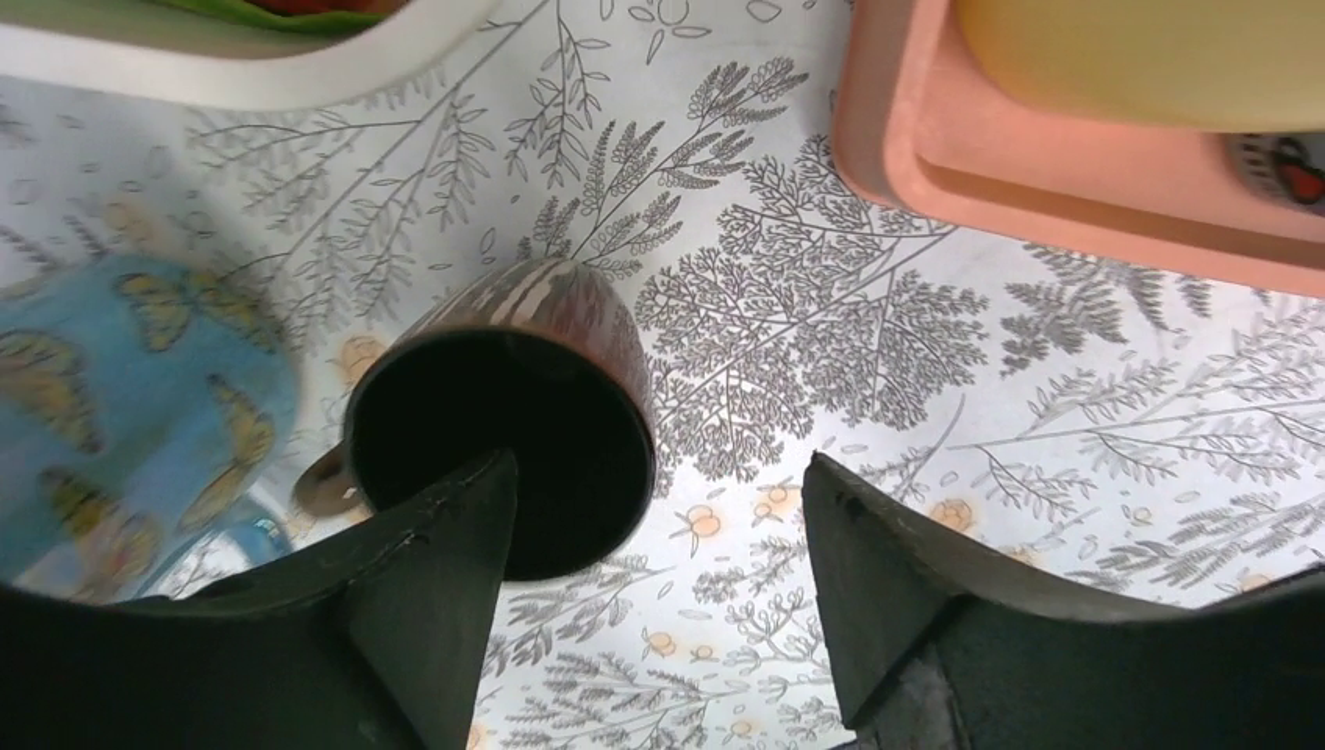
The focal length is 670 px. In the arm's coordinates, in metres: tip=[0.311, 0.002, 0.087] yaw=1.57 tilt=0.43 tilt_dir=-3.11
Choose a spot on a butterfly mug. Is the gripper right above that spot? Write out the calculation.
Butterfly mug: pixel (149, 382)
Spot straight below the gripper: (655, 466)
Error right in the picture: about -0.130 m
Error up in the picture: about 0.008 m
Picture right, in the arm's axes = (cos(yaw), sin(yaw)) = (cos(1.57), sin(1.57)) = (0.001, 1.000)
Picture up, in the arm's axes = (-sin(yaw), cos(yaw)) = (-1.000, 0.001)
Move = error right * picture right + error up * picture up = -0.130 * (0.001, 1.000) + 0.008 * (-1.000, 0.001) = (-0.008, -0.130) m
New position = tip + move = (0.311, 0.002) + (-0.008, -0.130) = (0.303, -0.128) m
Length of the move = sqrt((-0.008)^2 + (-0.130)^2) = 0.130 m
Lined up (within 0.02 m)? 0.130 >= 0.02, so no
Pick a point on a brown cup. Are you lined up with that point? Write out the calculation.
Brown cup: pixel (513, 374)
Spot straight below the gripper: (655, 466)
Error right in the picture: about -0.048 m
Error up in the picture: about -0.011 m (measured in the arm's xy plane; from this camera angle, the point appears above the landing spot)
Picture right, in the arm's axes = (cos(yaw), sin(yaw)) = (cos(1.57), sin(1.57)) = (0.001, 1.000)
Picture up, in the arm's axes = (-sin(yaw), cos(yaw)) = (-1.000, 0.001)
Move = error right * picture right + error up * picture up = -0.048 * (0.001, 1.000) + (-0.011) * (-1.000, 0.001) = (0.011, -0.048) m
New position = tip + move = (0.311, 0.002) + (0.011, -0.048) = (0.322, -0.046) m
Length of the move = sqrt(0.011^2 + (-0.048)^2) = 0.049 m
Lined up (within 0.02 m)? 0.049 >= 0.02, so no
